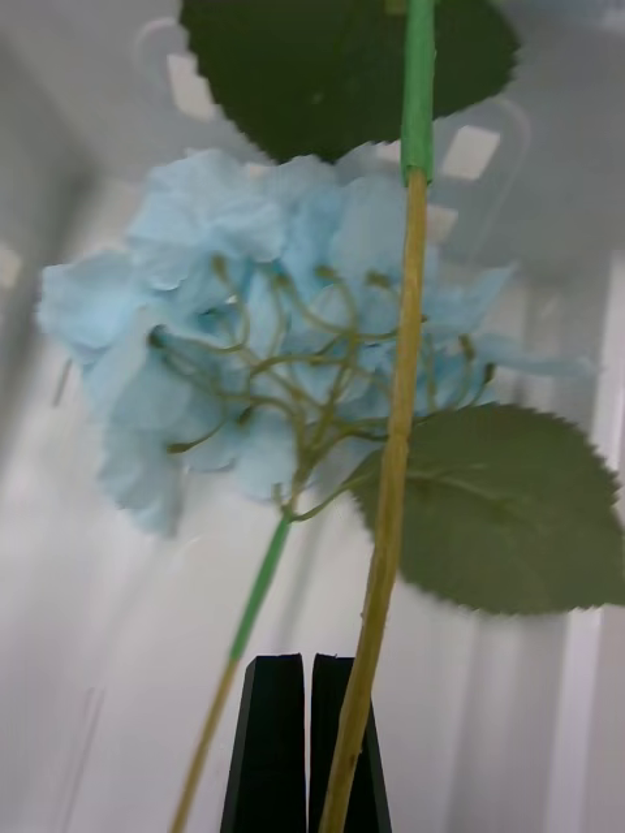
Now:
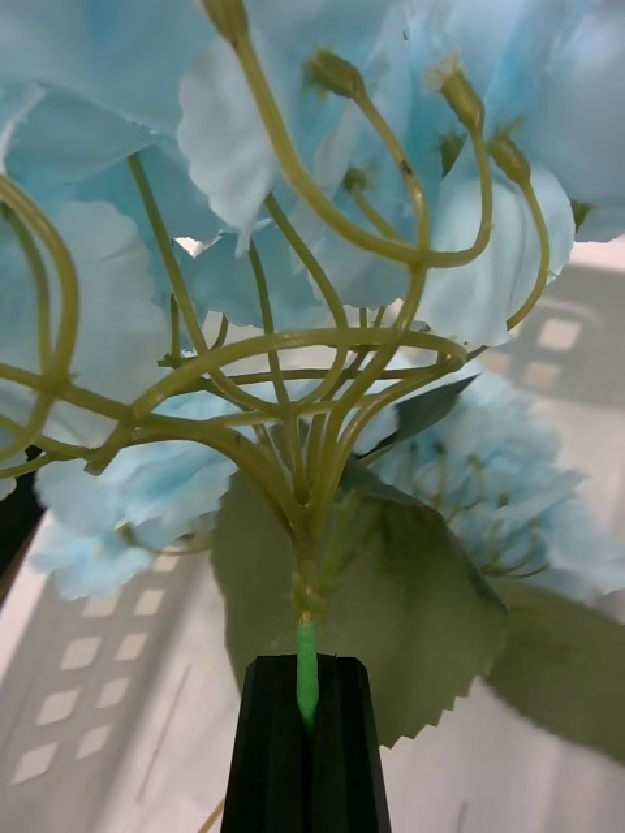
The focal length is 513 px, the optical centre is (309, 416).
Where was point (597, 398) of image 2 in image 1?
[487, 260]
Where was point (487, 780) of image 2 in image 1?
[384, 721]
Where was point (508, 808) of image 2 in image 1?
[408, 747]
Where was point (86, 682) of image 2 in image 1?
out of view
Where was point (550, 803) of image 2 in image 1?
[452, 729]
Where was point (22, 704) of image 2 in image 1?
out of view
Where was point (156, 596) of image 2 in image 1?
out of view
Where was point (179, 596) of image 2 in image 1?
out of view
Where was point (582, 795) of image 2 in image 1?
[484, 711]
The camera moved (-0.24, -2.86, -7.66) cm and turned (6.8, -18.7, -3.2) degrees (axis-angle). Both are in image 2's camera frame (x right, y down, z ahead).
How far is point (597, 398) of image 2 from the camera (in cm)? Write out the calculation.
Same point in image 1: (487, 260)
Lens distortion: small
Corrected for the turn = (487, 260) rotated by (-6.8, 18.7, 3.2) degrees = (706, 318)
Shift in x = 706 - 597 = 109 px
Pixels from centre = 706 - 309 = 397 px
Depth = (focal length * move right - pixels from centre * move ahead) / shift = (513 * (-0.24) - 397 * (-7.66)) / 109 = (-123.12 - (-3041.02)) / 109 = 2917.9 / 109 = 26.8 cm
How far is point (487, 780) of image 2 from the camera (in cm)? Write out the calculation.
Same point in image 1: (384, 721)
Lens distortion: small
Corrected for the turn = (384, 721) rotated by (-6.8, 18.7, 3.2) degrees = (563, 861)
Shift in y = 861 - 780 = 81 px
Pixels from centre = 861 - 416 = 445 px
Depth = (focal length * move down - pixels from centre * move ahead) / shift = (513 * (-2.86) - 445 * (-7.66)) / 81 = (-1467.18 - (-3408.7)) / 81 = 1941.52 / 81 = 24.0 cm
